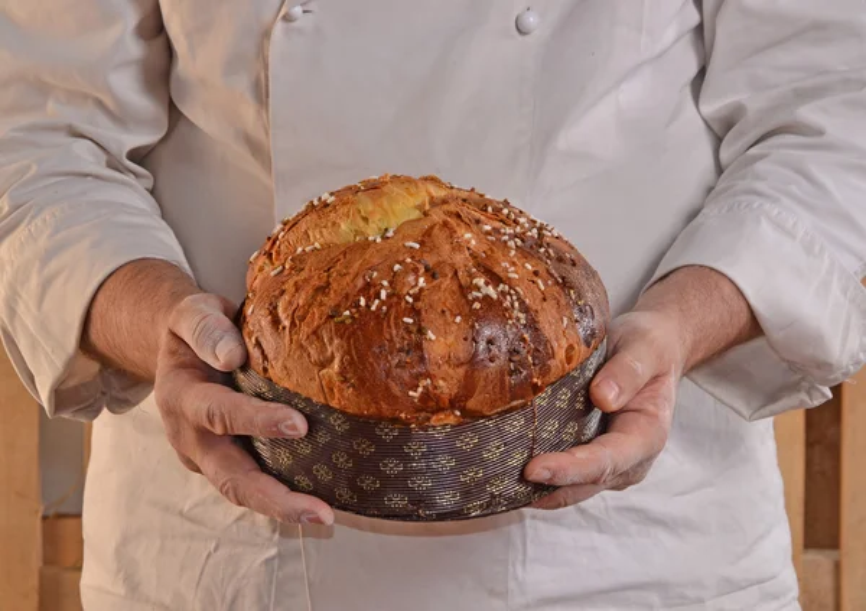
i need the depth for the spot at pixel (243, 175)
1.34 meters
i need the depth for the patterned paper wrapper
1.07 meters
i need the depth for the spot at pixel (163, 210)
1.38 meters
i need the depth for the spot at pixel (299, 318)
1.09 meters
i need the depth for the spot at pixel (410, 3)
1.25 meters
